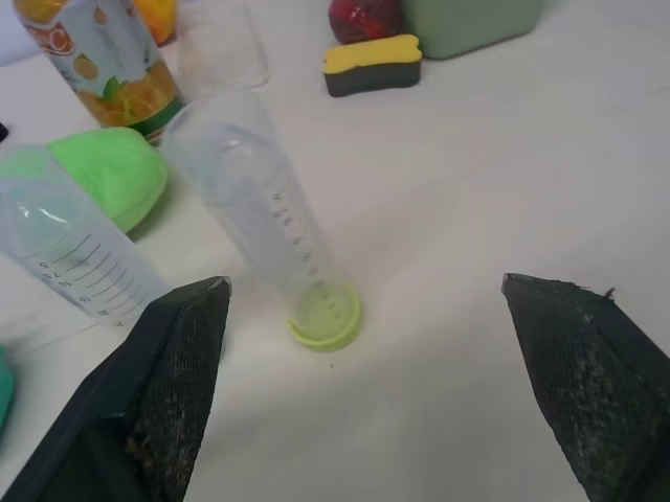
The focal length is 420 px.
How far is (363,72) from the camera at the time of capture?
0.30m

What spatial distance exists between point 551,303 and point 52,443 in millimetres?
86

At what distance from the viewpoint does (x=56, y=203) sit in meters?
0.12

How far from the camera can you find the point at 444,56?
317 mm

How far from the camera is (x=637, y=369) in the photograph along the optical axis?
2.38 inches

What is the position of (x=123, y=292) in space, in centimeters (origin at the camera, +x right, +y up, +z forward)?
(-7.9, -1.5, 15.5)

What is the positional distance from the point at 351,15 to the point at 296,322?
0.24 m

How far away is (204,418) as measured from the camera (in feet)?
0.26

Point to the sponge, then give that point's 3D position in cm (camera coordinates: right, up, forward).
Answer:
(371, 63), at (2.7, 13.9, 30.0)

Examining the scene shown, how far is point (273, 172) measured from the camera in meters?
0.13

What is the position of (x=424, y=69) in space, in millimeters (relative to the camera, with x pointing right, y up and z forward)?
(70, 143, 319)

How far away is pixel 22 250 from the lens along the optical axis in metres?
0.13

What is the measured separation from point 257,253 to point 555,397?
10.2 centimetres

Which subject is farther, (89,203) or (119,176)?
(119,176)

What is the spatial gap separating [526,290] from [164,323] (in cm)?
7.6

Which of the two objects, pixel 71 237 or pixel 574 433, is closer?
pixel 574 433

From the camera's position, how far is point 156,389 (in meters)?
0.06

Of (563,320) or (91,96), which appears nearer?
(563,320)
